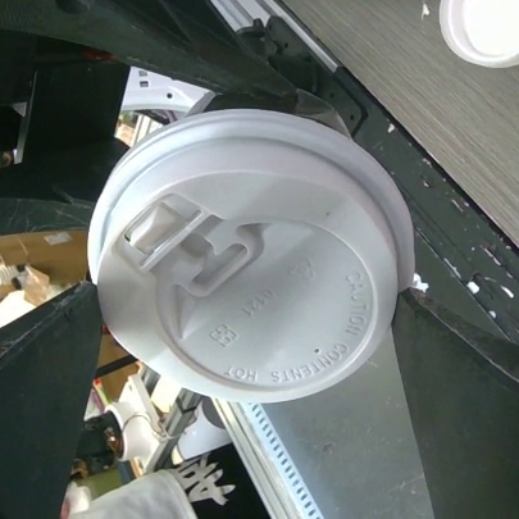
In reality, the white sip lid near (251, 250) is 8.0 cm wide.
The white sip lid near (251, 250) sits 13.9 cm from the camera.
